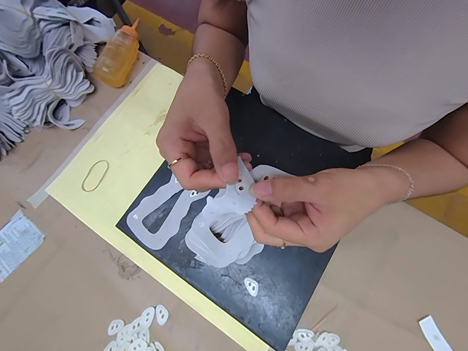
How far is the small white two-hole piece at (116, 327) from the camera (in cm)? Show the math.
Opposite edges: (107, 334), (122, 320)
Physical size: about 3.0 cm
Apparent size = sqrt((122 - 107)^2 + (334 - 320)^2) = 21 px
Focal length: about 210 px
Depth = focal length * physical size / apparent size = 210 * 3.0 / 21 = 30.0 cm
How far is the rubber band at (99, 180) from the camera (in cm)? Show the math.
Opposite edges: (104, 159), (85, 192)
Physical size: about 6.7 cm
Apparent size = sqrt((104 - 85)^2 + (192 - 159)^2) = 38 px
Depth = focal length * physical size / apparent size = 210 * 6.7 / 38 = 37.0 cm
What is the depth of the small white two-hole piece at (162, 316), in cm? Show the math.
Opposite edges: (161, 304), (162, 325)
Physical size: about 3.1 cm
Apparent size = sqrt((162 - 161)^2 + (325 - 304)^2) = 21 px
Depth = focal length * physical size / apparent size = 210 * 3.1 / 21 = 31.0 cm
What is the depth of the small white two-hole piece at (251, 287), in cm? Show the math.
Opposite edges: (246, 277), (255, 296)
Physical size: about 3.0 cm
Apparent size = sqrt((255 - 246)^2 + (296 - 277)^2) = 21 px
Depth = focal length * physical size / apparent size = 210 * 3.0 / 21 = 30.0 cm
